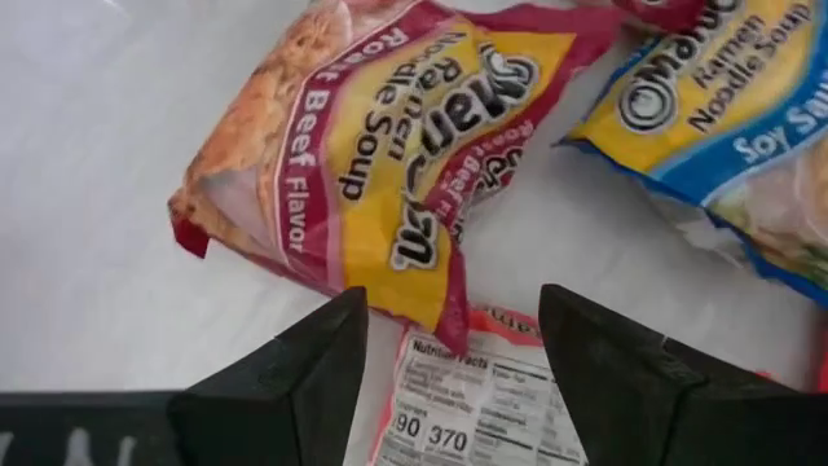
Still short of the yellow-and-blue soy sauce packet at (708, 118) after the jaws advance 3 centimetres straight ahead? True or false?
True
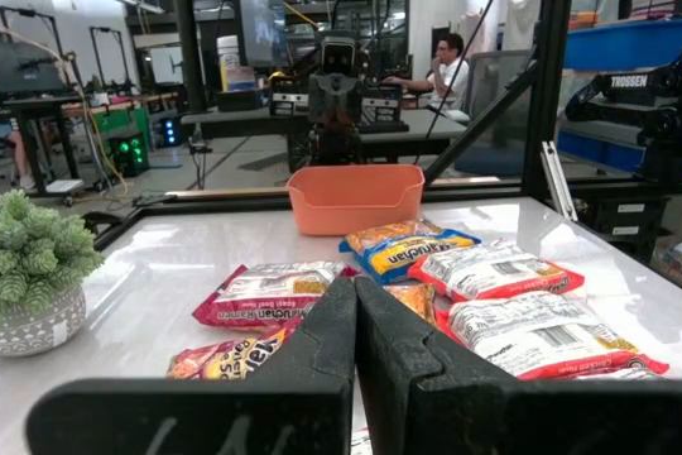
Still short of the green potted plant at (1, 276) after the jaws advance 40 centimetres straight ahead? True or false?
False
